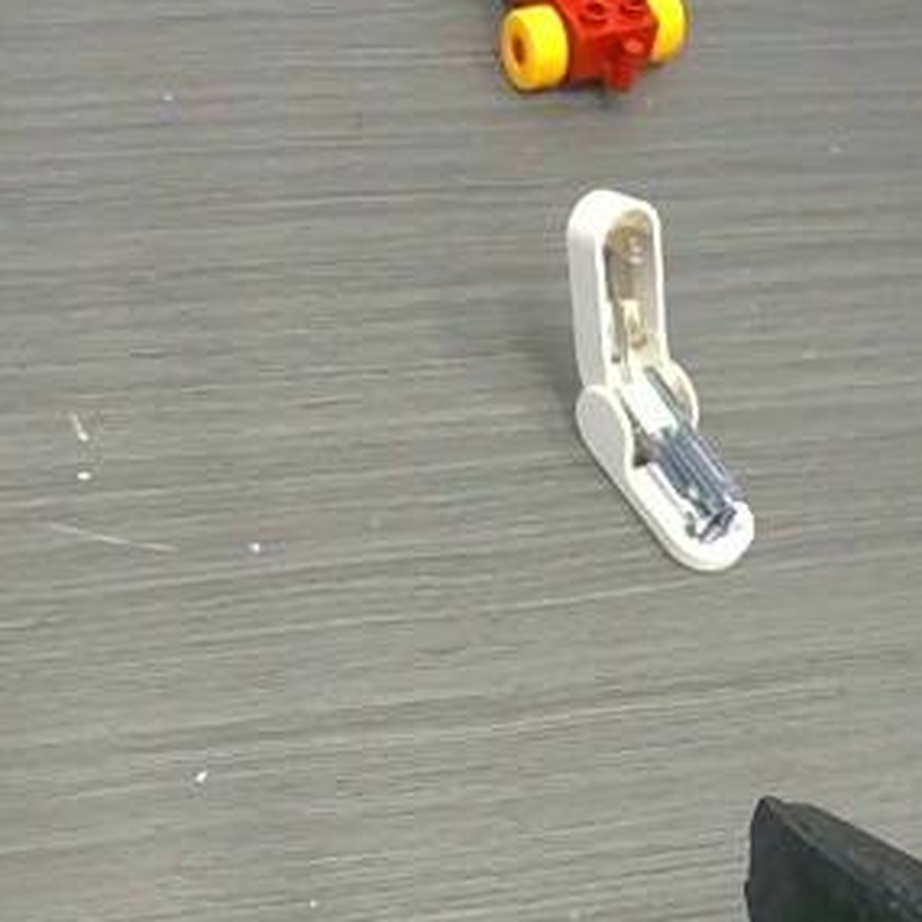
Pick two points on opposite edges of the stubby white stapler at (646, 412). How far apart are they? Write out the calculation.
Real span ≈ 10.9 cm
Endpoints: (579, 203), (696, 567)
Apparent span = √((696 − 579)² + (567 − 203)²) = 382 px
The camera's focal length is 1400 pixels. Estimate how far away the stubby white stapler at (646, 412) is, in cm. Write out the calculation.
Distance from the camera = focal length × real span ÷ apparent span = 1400 × 10.9 ÷ 382 = 39.9 cm
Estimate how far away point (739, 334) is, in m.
0.457
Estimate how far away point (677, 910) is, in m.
0.366
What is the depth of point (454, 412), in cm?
43.4
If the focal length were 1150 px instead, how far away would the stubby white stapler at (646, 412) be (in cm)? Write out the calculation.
Distance from the camera = focal length × real span ÷ apparent span = 1150 × 10.9 ÷ 382 = 32.8 cm
